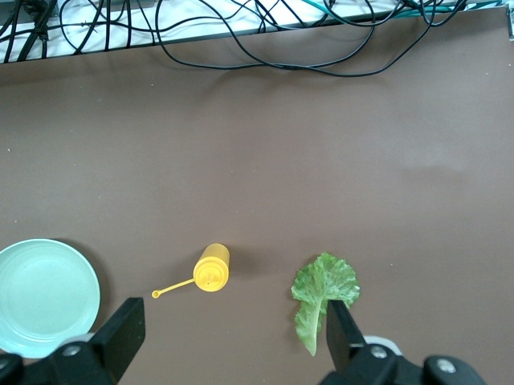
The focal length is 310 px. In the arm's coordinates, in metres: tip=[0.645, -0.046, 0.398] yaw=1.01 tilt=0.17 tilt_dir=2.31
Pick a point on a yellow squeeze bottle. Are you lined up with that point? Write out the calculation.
Yellow squeeze bottle: pixel (211, 269)
Where the gripper would land: (241, 238)
Error right in the image ≈ -0.039 m
Error up in the image ≈ -0.027 m
Image right, in the arm's axes = (cos(yaw), sin(yaw)) = (cos(1.01), sin(1.01)) = (0.532, 0.847)
Image up, in the arm's axes = (-sin(yaw), cos(yaw)) = (-0.847, 0.532)
Move = error right × image right + error up × image up = -0.039 × (0.532, 0.847) + (-0.027) × (-0.847, 0.532) = (0.002, -0.047) m
New position = tip + move = (0.645, -0.046) + (0.002, -0.047) = (0.647, -0.093) m
Distance to move = √(0.002² + (-0.047)²) = 0.047 m
Lined up (within 0.02 m)? 0.047 ≥ 0.02, so no
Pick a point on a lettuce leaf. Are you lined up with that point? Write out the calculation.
Lettuce leaf: pixel (327, 278)
Where the gripper would land: (241, 238)
Error right in the image ≈ 0.154 m
Error up in the image ≈ -0.074 m
Image right, in the arm's axes = (cos(yaw), sin(yaw)) = (cos(1.01), sin(1.01)) = (0.532, 0.847)
Image up, in the arm's axes = (-sin(yaw), cos(yaw)) = (-0.847, 0.532)
Move = error right × image right + error up × image up = 0.154 × (0.532, 0.847) + (-0.074) × (-0.847, 0.532) = (0.145, 0.091) m
New position = tip + move = (0.645, -0.046) + (0.145, 0.091) = (0.790, 0.045) m
Distance to move = √(0.145² + 0.091²) = 0.171 m
Lined up (within 0.02 m)? 0.171 ≥ 0.02, so no
